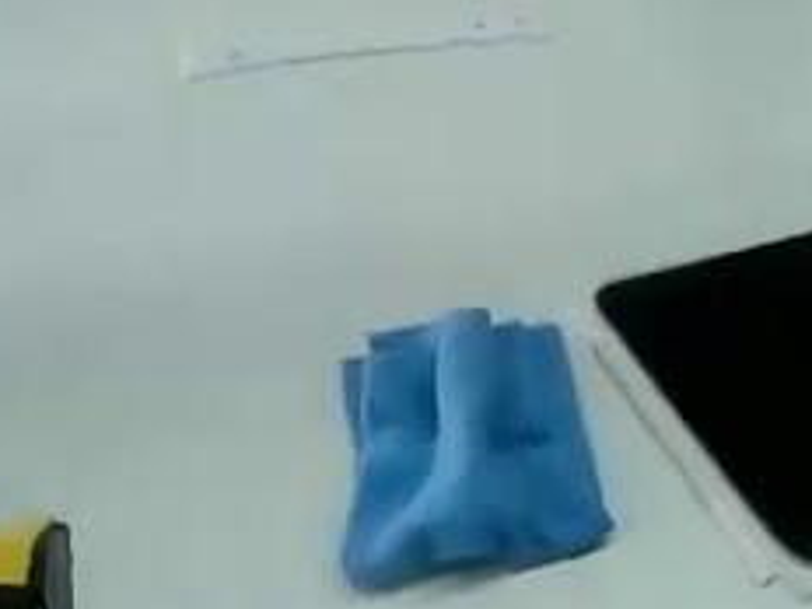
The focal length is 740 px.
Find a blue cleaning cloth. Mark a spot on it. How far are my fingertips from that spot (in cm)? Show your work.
Where the fingertips would meet: pixel (471, 523), depth ≈ 12.4 cm
Blue cleaning cloth: pixel (477, 477), depth ≈ 23.6 cm
Forward = object depth - fingertip depth = 23.6 - 12.4 = 11.2 cm
Right of the fingertips ≈ 0.0 cm
Down from the fingertips ≈ 2.9 cm
Distance = sqrt(forward^2 + right^2 + down^2) = sqrt(11.2^2 + 0.0^2 + 2.9^2) = 11.6 cm
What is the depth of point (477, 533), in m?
0.225
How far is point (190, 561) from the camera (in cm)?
22.3
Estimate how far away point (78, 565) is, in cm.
21.5
